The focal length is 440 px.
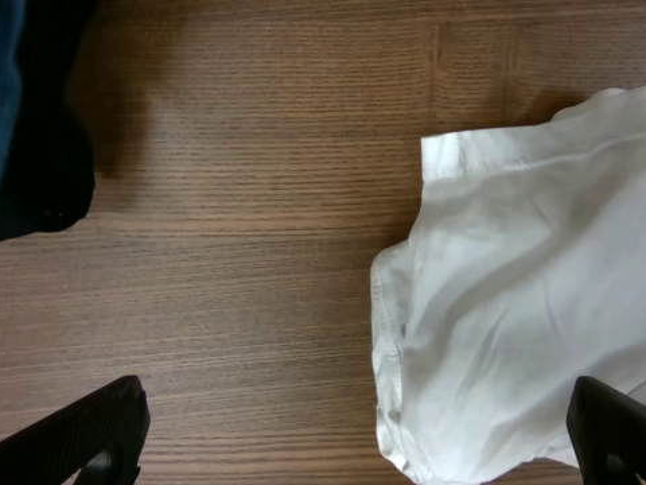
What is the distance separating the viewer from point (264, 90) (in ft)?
0.671

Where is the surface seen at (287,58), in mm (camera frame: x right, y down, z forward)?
(-16, -83, 200)

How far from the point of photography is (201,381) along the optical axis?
0.823ft

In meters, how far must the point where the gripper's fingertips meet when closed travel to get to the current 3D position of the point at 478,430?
0.133

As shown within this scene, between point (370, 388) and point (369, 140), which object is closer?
point (369, 140)

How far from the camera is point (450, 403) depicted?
197mm

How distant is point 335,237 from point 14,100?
13.7 centimetres

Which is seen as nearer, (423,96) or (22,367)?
(423,96)

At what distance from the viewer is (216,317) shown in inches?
9.39

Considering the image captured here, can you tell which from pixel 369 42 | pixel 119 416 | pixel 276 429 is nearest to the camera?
pixel 119 416

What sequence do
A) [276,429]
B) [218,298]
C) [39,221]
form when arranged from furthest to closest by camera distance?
[276,429] > [218,298] > [39,221]

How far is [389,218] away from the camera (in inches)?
8.70

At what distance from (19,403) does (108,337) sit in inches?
2.65

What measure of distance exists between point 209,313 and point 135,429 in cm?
14.5

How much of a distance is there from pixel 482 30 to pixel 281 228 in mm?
133

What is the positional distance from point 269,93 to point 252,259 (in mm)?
82

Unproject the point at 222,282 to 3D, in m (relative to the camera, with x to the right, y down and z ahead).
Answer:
(-0.051, 0.021, 0.233)

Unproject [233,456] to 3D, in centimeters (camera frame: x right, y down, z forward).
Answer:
(-5.3, 12.8, 26.6)

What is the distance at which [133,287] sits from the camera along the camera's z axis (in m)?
0.234

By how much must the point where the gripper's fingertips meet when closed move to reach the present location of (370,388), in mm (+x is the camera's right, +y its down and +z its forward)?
(20, 51, 156)

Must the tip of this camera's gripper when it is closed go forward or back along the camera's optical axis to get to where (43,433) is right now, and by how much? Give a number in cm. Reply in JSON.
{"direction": "back", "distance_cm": 2.3}

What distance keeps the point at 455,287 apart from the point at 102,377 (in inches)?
7.75

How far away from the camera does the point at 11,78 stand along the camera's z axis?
0.480 ft

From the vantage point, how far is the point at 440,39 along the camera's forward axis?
196 mm

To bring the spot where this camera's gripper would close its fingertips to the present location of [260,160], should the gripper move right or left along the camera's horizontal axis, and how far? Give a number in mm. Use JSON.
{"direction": "left", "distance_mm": 37}

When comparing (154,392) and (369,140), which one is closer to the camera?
(369,140)

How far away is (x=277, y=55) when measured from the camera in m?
0.200
